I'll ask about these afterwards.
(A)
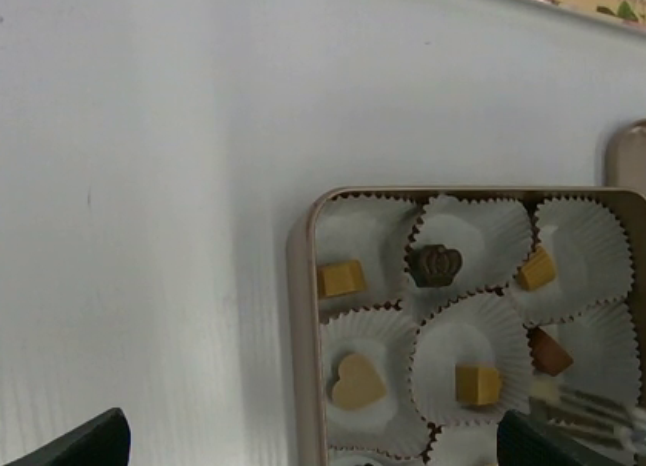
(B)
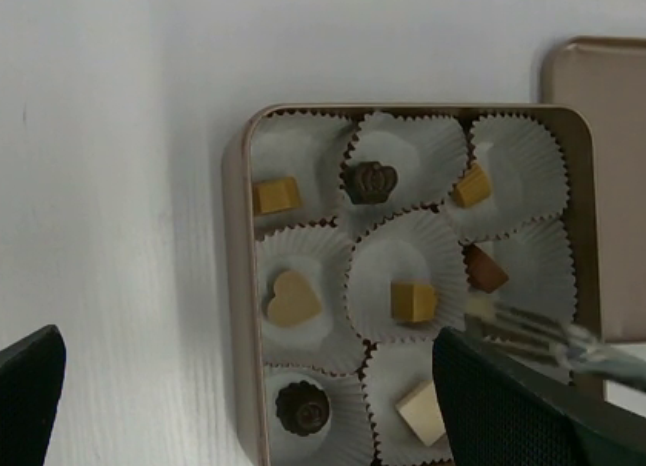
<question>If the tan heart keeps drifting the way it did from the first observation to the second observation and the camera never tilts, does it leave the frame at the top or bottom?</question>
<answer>Top</answer>
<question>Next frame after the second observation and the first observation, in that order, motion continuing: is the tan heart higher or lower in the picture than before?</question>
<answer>Lower</answer>
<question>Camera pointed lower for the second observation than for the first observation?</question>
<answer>Yes</answer>
